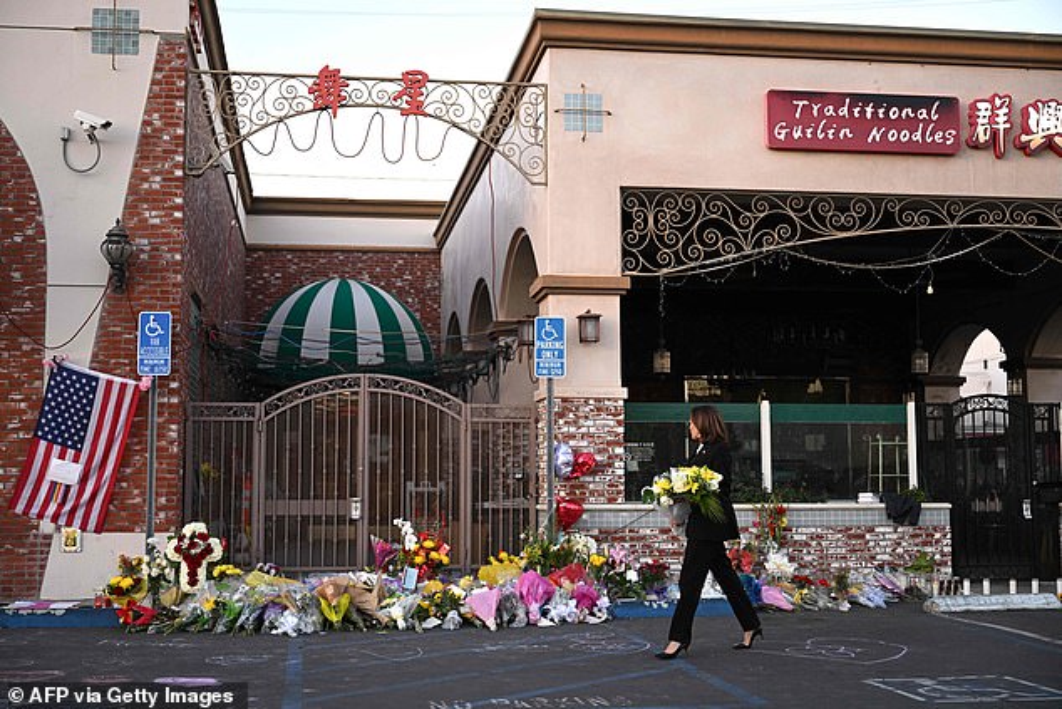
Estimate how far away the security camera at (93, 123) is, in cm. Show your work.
Opposite edges: (73, 113), (112, 126)
Actual span ≈ 41.0 cm
Span in pixels = √((112 - 73)² + (126 - 113)²) = 41 px
Focal length ≈ 1270 px
Depth = focal length × actual span / span in pixels = 1270 × 41.0 / 41 = 1270.0 cm
